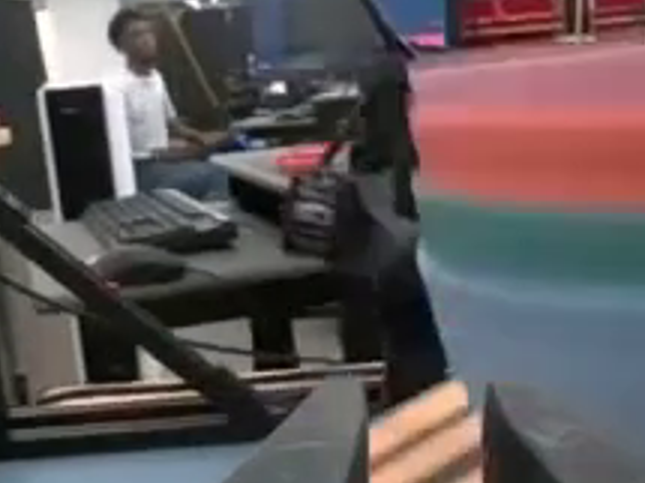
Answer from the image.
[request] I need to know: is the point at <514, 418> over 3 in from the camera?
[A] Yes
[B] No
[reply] A
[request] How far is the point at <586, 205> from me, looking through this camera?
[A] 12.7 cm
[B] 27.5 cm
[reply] B
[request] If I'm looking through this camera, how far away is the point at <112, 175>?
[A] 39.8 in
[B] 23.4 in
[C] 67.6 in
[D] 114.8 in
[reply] C
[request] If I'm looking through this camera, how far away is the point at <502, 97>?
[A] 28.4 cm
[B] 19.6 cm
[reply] A
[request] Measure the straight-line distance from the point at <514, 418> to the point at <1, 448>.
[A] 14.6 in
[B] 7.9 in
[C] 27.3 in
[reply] C
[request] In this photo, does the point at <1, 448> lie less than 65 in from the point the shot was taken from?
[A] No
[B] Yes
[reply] B
